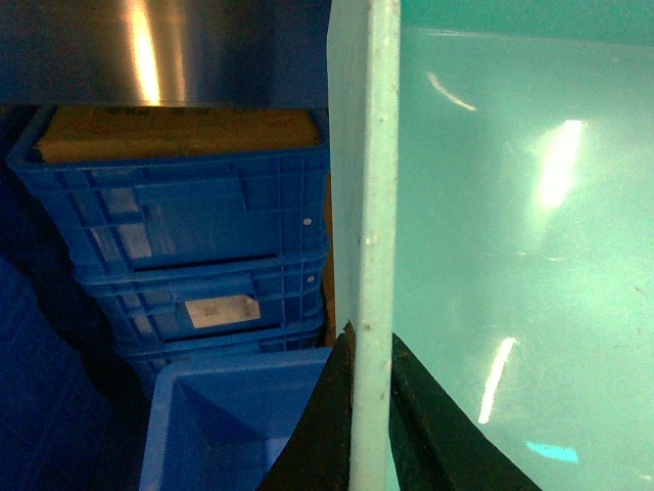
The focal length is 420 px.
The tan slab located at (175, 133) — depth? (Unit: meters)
0.44 meters
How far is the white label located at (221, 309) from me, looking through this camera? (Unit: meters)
0.56 meters
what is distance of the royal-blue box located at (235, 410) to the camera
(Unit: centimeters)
45 centimeters
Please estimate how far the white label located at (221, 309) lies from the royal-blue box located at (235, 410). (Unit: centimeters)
15 centimeters
